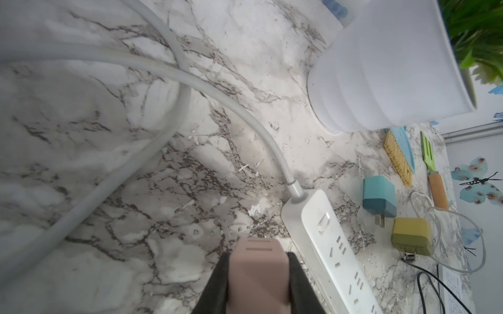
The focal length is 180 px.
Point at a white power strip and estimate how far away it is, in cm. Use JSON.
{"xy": [310, 218], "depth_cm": 15.0}
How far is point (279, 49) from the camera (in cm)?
20.4
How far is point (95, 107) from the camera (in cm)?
10.3
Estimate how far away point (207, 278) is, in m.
0.12
